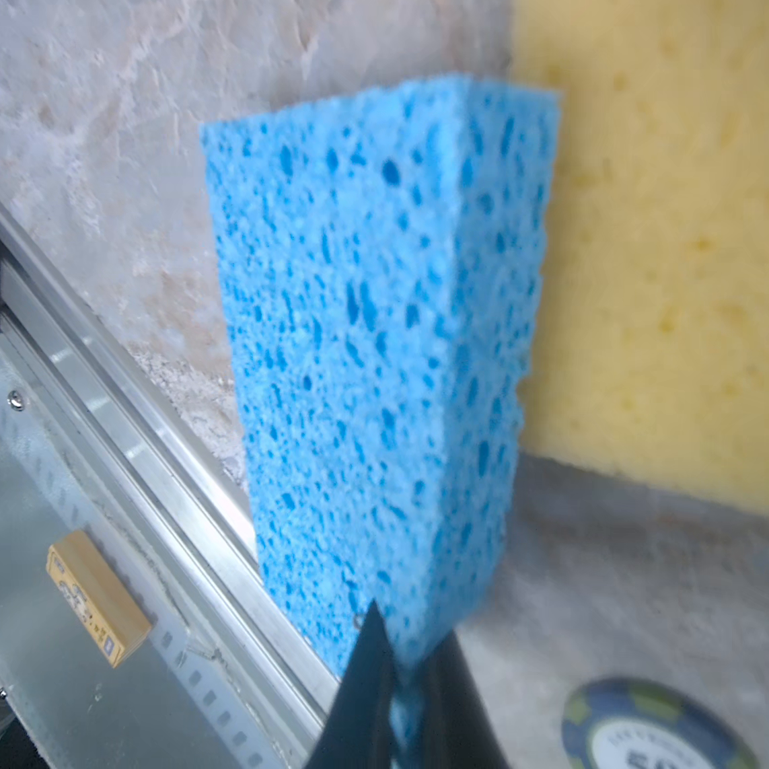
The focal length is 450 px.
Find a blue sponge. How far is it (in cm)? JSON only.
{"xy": [375, 326], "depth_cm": 6.4}
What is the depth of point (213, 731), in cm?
22.3
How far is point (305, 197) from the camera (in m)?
0.068
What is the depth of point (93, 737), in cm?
34.8
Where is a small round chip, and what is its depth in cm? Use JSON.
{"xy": [654, 730], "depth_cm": 9.7}
